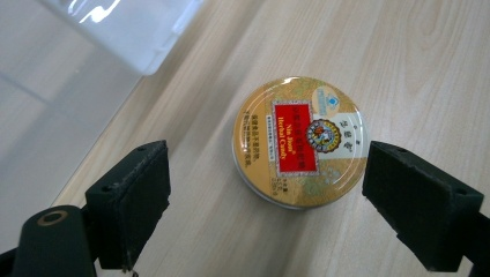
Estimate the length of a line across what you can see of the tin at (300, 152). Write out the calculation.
Physical size ≈ 6.9 cm
Endpoints: (300, 77), (300, 208)
Apparent size = 208 - 77 = 131 px
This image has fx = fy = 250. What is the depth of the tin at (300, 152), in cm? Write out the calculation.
Distance = focal length · physical size / apparent size = 250 · 6.9 / 131 = 13.2 cm
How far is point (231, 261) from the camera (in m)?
0.13
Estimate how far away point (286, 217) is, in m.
0.14
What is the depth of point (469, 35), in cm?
17.6
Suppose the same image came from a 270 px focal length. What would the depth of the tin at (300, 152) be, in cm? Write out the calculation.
Distance = focal length · physical size / apparent size = 270 · 6.9 / 131 = 14.2 cm
